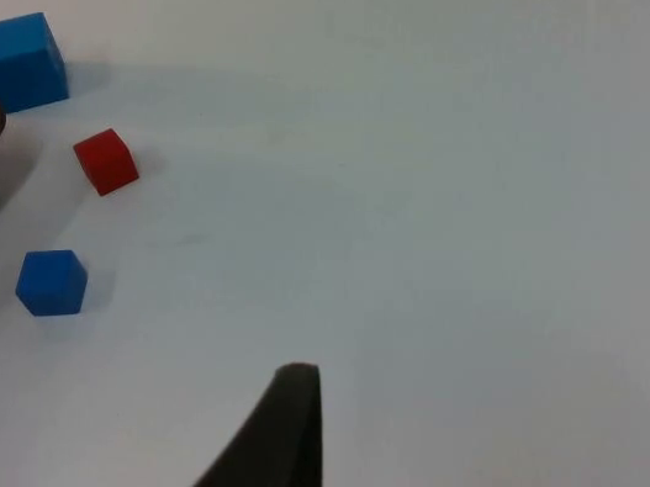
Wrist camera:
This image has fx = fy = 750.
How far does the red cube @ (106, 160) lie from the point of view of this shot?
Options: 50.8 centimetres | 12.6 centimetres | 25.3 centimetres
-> 50.8 centimetres
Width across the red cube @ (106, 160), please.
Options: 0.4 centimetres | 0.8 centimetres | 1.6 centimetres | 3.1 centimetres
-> 3.1 centimetres
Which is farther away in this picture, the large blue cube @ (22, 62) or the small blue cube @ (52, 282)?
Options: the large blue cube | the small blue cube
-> the large blue cube
